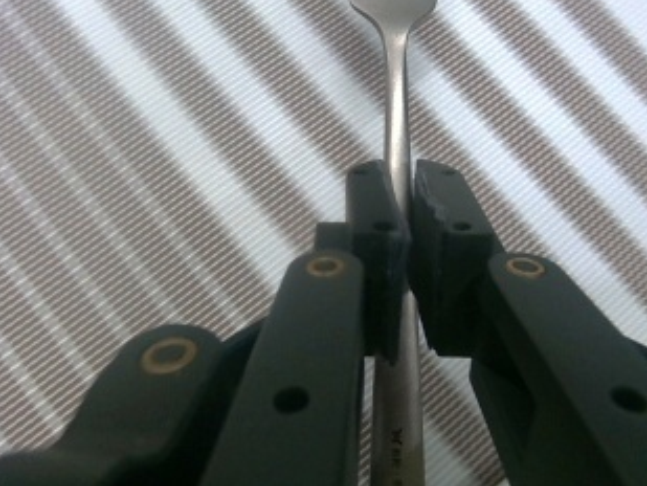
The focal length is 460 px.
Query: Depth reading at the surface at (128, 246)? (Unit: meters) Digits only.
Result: 0.128
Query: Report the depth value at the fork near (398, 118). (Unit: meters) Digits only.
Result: 0.108
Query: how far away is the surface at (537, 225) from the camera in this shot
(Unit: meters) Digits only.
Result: 0.125
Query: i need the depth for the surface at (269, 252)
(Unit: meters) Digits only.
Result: 0.126
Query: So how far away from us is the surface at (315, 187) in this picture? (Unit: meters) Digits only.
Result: 0.128
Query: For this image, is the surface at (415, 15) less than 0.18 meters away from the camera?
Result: yes
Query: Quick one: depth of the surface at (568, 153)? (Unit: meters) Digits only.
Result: 0.128
